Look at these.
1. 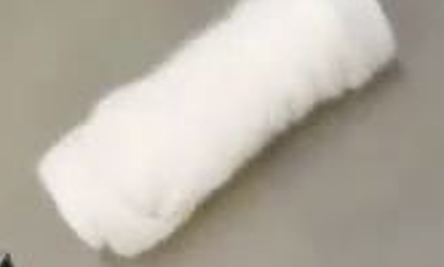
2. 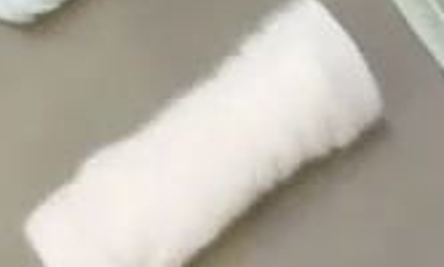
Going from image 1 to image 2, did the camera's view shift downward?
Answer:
no
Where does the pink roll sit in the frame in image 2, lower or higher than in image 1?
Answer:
lower
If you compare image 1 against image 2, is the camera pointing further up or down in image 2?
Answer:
up
